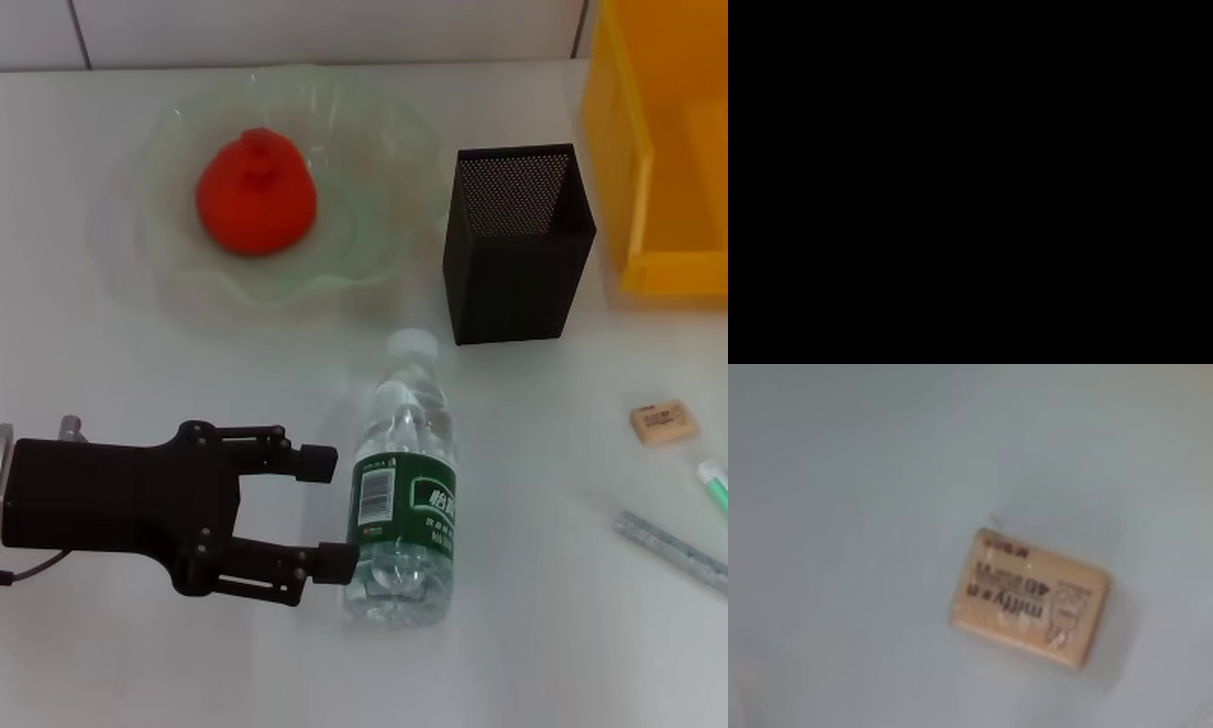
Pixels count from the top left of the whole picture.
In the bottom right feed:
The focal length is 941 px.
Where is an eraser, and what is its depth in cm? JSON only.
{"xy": [1028, 597], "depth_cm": 21.2}
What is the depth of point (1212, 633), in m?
0.216
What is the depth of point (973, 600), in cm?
21.3
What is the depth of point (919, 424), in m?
0.239
